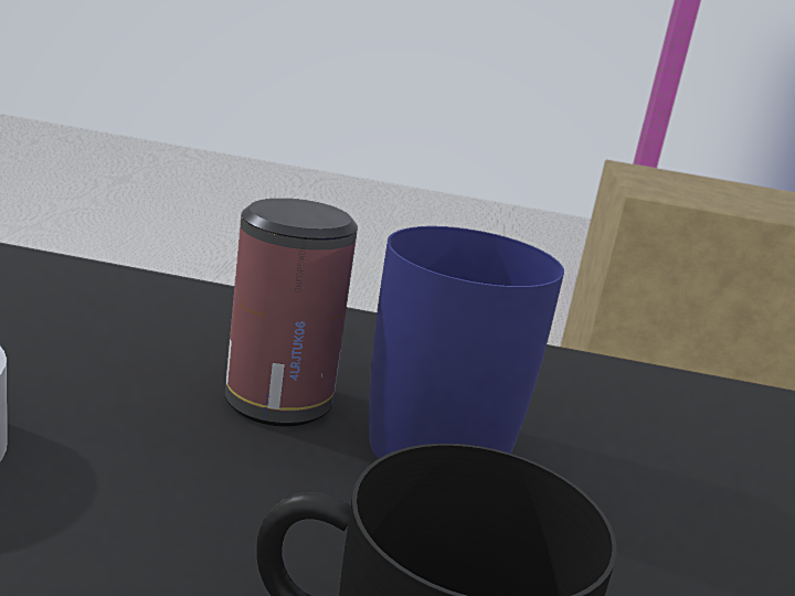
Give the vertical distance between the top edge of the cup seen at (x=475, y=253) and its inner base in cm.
11.7
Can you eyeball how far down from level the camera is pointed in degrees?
21
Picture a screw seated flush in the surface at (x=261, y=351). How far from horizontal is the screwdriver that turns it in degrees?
0
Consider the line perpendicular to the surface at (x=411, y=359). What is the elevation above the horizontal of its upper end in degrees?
2
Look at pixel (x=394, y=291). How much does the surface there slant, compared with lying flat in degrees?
90
